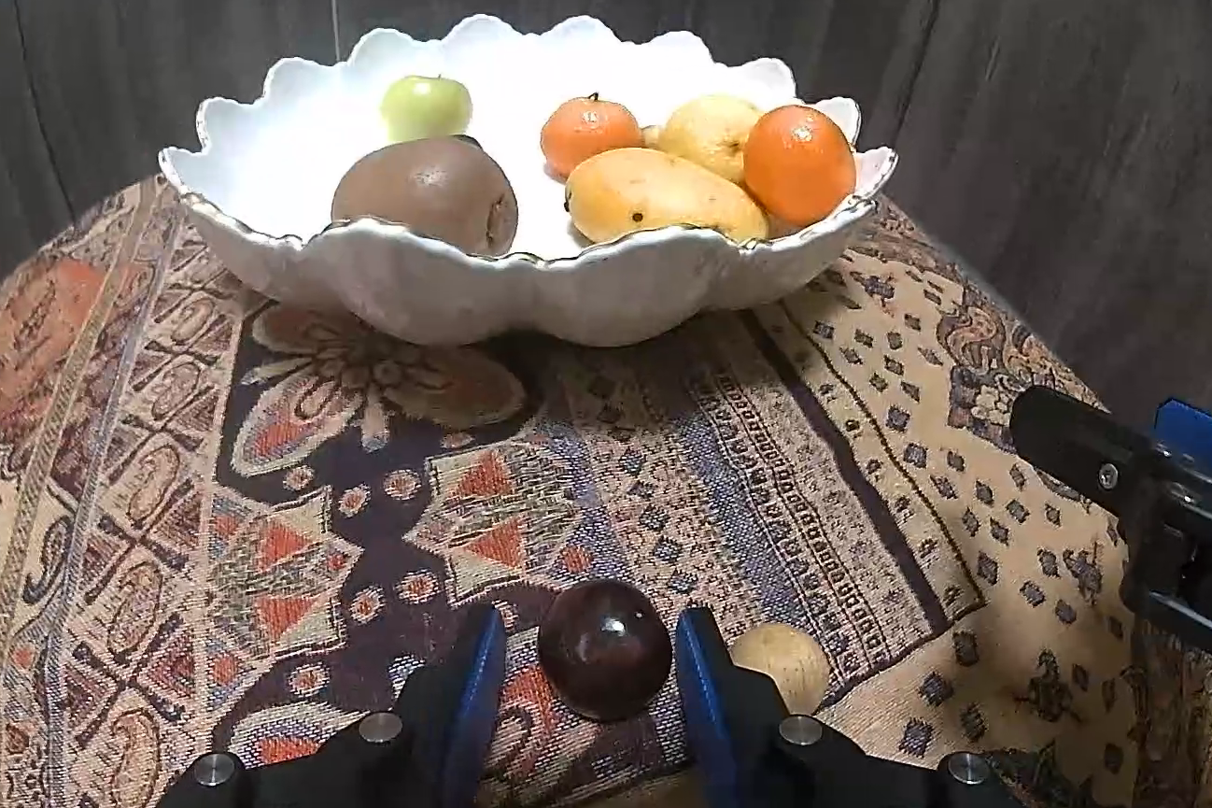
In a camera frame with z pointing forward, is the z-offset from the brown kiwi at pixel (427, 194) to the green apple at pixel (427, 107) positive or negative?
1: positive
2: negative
1
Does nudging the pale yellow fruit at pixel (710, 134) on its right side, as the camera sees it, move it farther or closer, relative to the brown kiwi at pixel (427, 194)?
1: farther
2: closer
2
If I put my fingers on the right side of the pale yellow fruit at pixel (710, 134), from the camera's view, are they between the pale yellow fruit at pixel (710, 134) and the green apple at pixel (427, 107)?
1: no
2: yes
1
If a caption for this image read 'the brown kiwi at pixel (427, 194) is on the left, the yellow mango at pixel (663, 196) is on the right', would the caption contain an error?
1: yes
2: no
2
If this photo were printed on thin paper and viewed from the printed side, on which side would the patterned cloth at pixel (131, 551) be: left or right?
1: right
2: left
2
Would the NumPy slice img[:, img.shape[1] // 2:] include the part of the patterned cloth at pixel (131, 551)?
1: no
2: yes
1
